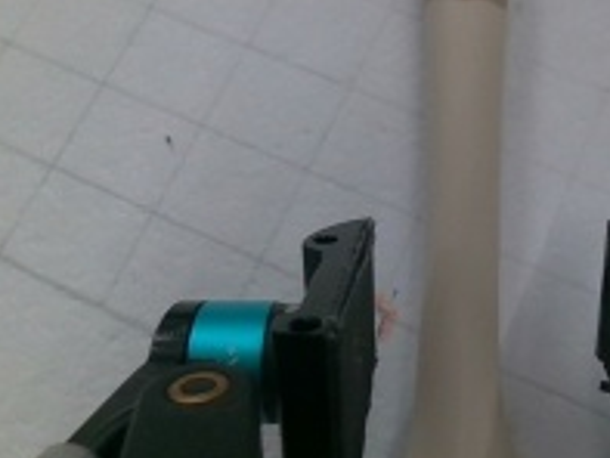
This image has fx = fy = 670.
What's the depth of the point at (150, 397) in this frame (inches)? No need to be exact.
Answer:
3 in
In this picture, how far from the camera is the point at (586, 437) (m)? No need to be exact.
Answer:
0.11 m
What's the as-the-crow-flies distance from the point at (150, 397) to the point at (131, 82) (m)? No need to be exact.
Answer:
0.09 m
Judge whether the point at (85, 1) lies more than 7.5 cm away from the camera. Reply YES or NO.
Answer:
YES
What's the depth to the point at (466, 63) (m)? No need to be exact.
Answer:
0.13 m
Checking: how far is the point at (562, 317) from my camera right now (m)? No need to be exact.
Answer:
0.12 m
